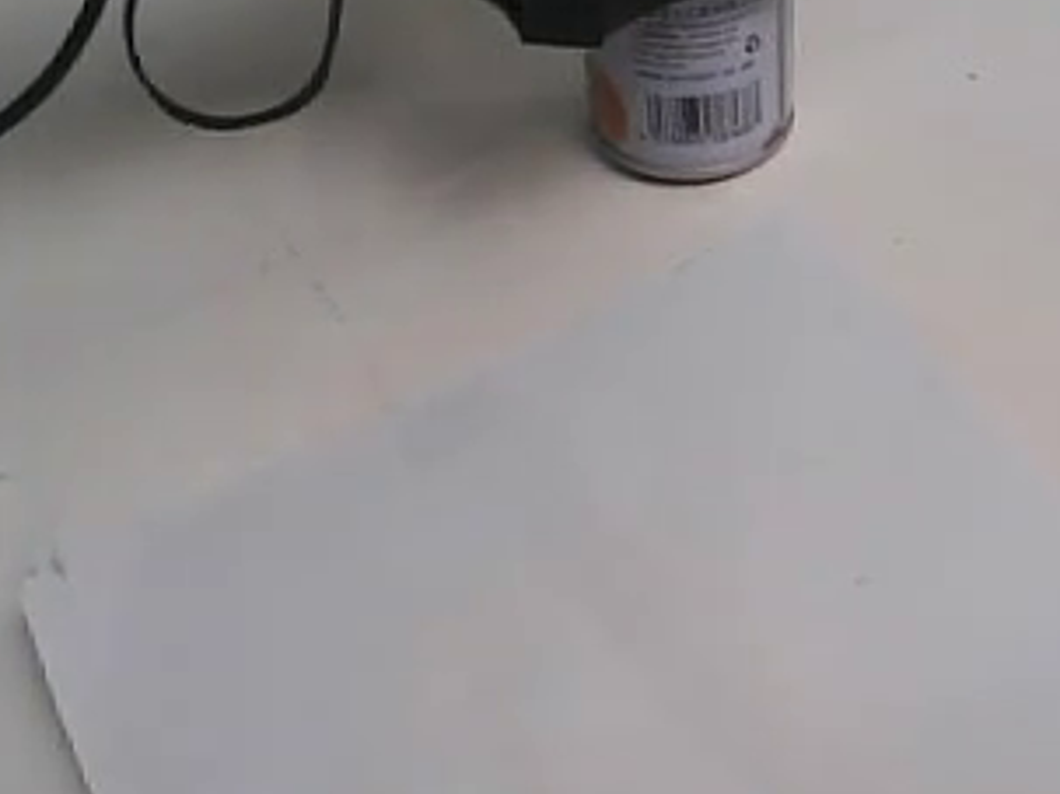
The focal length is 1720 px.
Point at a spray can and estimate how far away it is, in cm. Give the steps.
Pixel: (690, 92)
Opposite edges: (589, 82), (792, 82)
Size in pixels = 792 - 589 = 203 px
Actual size: about 5.5 cm
Depth = focal length * actual size / size in pixels = 1720 * 5.5 / 203 = 46.6 cm
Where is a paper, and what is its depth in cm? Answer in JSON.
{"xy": [697, 585], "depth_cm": 39.7}
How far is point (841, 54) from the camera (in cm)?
50.9
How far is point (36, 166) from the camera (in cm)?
51.5
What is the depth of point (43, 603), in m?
0.41
